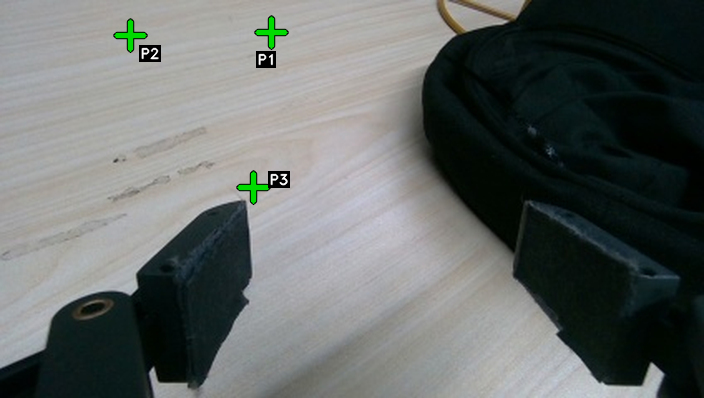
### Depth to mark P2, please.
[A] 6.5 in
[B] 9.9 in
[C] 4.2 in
B

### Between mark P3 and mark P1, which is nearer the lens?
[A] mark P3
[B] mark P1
A

